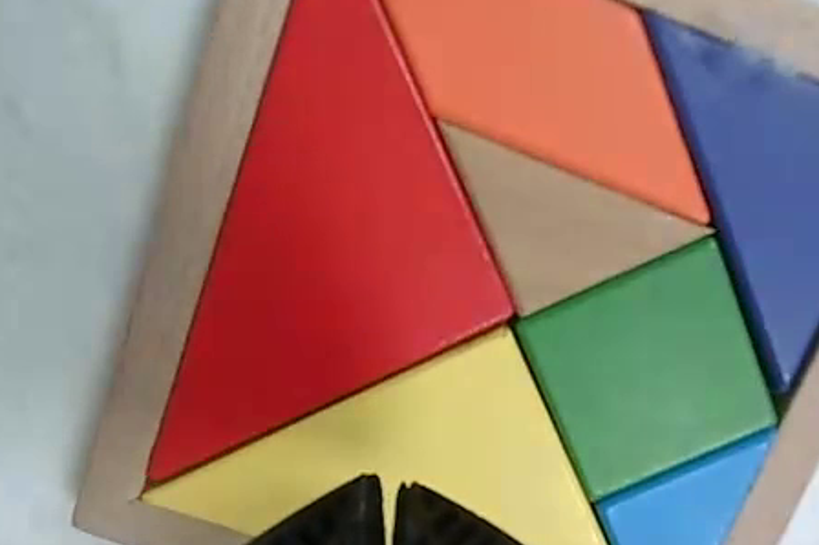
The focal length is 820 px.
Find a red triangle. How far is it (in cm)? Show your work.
Location: (353, 269)
Edges: (229, 207), (506, 292)
Apparent span = sqrt((506 - 229)^2 + (292 - 207)^2) = 290 px
Actual span ≈ 4.7 cm
Depth = focal length * actual span / apparent span = 820 * 4.7 / 290 = 13.3 cm
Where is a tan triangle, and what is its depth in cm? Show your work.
Location: (565, 233)
Edges: (520, 313), (575, 178)
Apparent span = sqrt((575 - 520)^2 + (313 - 178)^2) = 146 px
Actual span ≈ 2.3 cm
Depth = focal length * actual span / apparent span = 820 * 2.3 / 146 = 12.9 cm
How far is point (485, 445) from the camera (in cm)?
14.1
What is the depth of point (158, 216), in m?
0.136
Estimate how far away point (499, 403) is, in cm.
13.9
